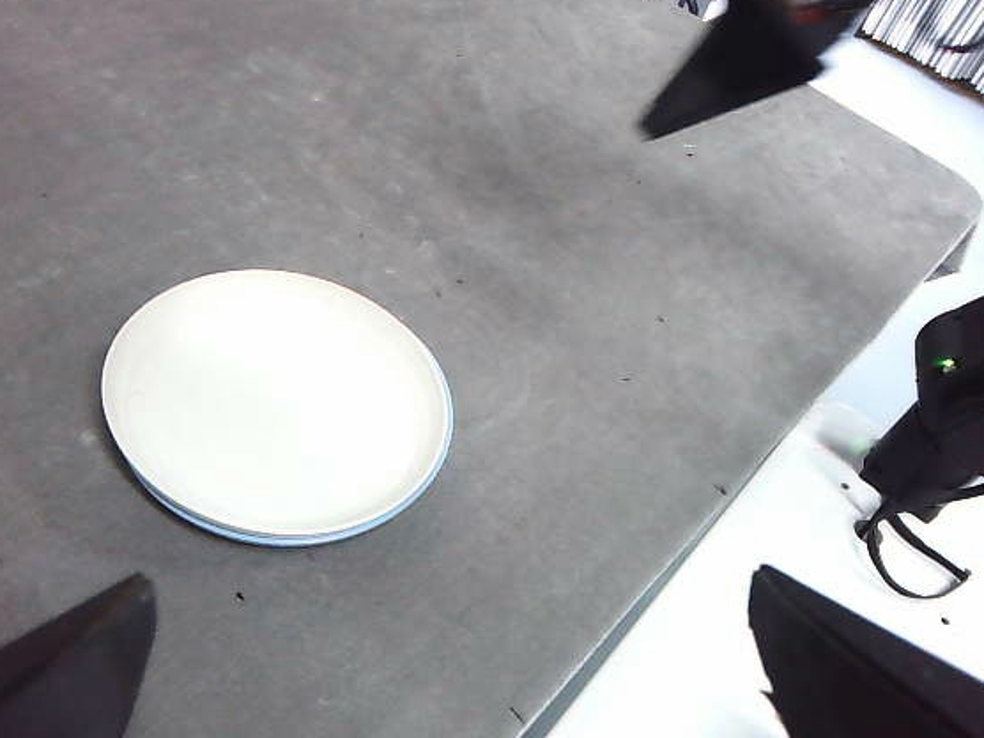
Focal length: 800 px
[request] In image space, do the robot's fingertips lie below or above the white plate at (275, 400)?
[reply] Below.
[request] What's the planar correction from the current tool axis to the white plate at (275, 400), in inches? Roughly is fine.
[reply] 5 inches to the left and 4 inches down.
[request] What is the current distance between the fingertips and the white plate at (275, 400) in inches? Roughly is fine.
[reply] Around 16 inches.
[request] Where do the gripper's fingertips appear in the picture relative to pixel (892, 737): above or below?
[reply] Above.
